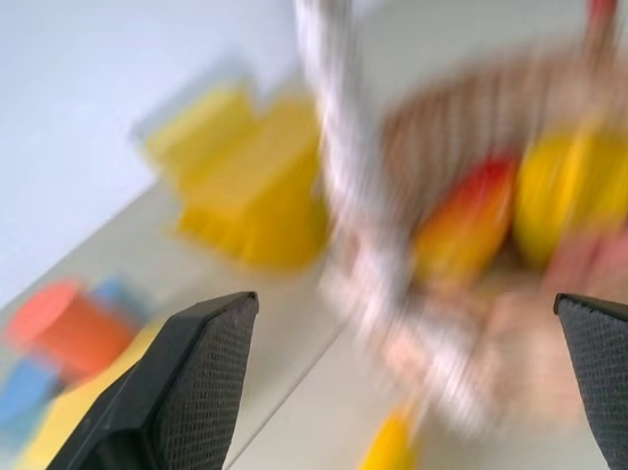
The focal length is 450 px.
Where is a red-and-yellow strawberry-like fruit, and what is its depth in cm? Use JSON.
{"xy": [460, 236], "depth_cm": 27.1}
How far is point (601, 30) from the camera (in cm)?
23.1
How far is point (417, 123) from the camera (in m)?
0.283
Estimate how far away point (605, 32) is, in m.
0.230
